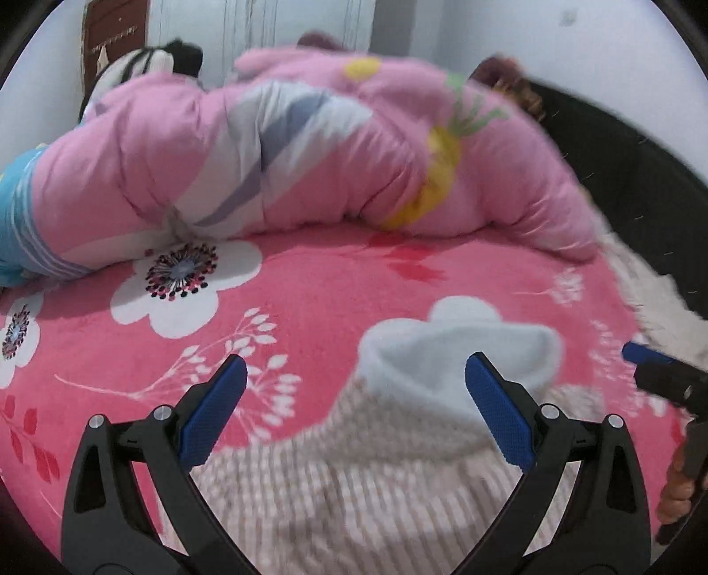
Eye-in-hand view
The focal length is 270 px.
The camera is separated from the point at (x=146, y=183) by 24.8 cm.
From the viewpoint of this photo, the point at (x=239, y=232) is 37.9 cm away.
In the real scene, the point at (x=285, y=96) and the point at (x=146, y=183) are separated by 21.1 cm, point to point.
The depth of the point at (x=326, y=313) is 31.5 cm.
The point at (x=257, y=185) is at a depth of 32.5 cm.
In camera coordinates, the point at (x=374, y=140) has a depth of 31.9 cm.
